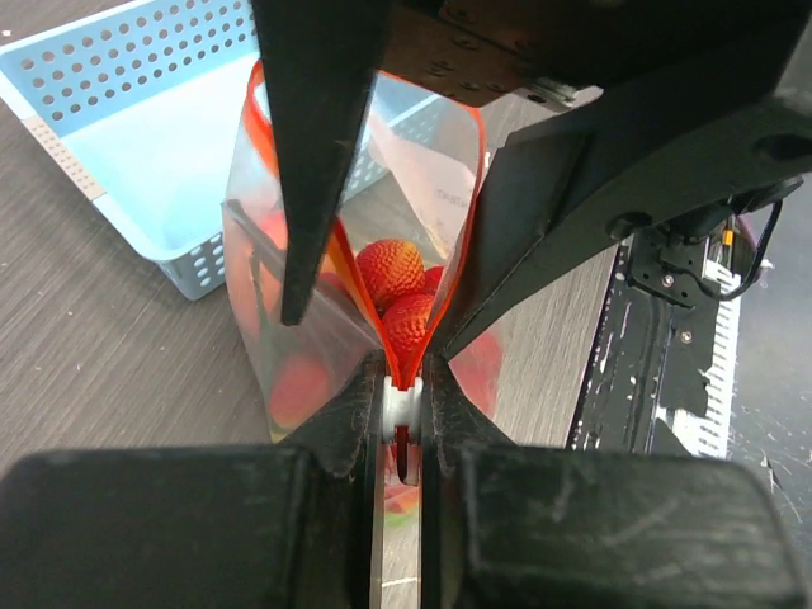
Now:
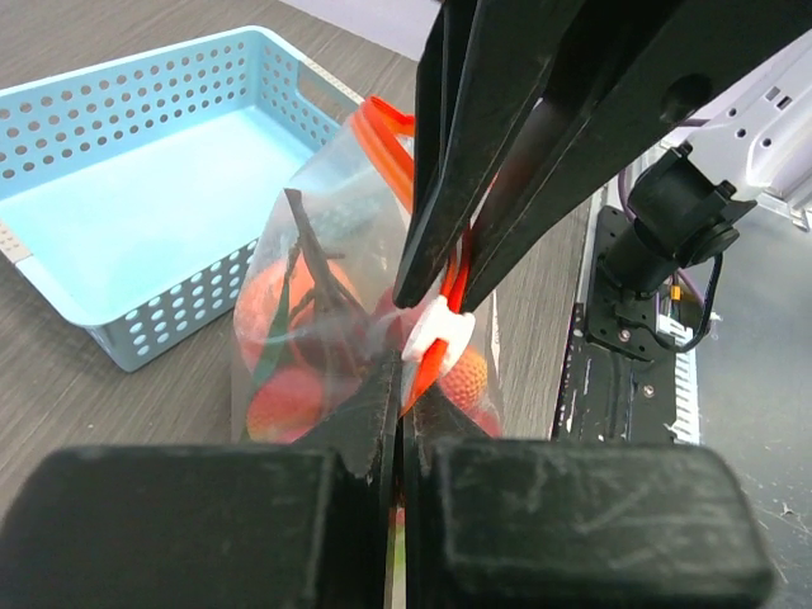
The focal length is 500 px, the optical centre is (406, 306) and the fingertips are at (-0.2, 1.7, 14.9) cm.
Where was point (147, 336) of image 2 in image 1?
[209, 269]
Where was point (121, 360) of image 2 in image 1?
[186, 290]
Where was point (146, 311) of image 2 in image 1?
[208, 247]
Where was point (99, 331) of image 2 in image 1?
[168, 265]
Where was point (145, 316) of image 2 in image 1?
[207, 251]
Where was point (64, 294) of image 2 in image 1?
[136, 231]
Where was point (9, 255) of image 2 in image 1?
[86, 193]
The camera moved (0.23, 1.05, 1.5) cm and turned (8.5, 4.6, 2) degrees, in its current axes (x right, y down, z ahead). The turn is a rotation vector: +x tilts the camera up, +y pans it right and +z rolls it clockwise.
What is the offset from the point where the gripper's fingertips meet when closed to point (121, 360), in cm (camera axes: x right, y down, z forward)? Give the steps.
Same point in image 1: (186, 290)
Lens distortion: small, but the point shifts too little to triangulate reliably
Depth ≈ 32.3 cm
Right of the camera ≈ -18.7 cm
Down from the camera ≈ 3.5 cm
From the fingertips = (right, down, depth) - fingertips = (-18.7, 3.5, 32.3) - (-0.2, 1.7, 14.9) = (-18.5, 1.8, 17.4) cm
Between the fingers? no
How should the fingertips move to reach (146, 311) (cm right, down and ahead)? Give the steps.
Same point in image 1: (208, 247)
Lens distortion: small, but the point shifts too little to triangulate reliably
Depth ≈ 30.1 cm
Right of the camera = (x - centre x) · depth / focal length = (146 - 406) · 30.1 / 500 = -15.7 cm
Down from the camera = (y - centre y) · depth / focal length = (311 - 306) · 30.1 / 500 = 0.3 cm
From the fingertips = (right, down, depth) - fingertips = (-15.7, 0.3, 30.1) - (-0.2, 1.7, 14.9) = (-15.5, -1.4, 15.2) cm
Between the fingers? no
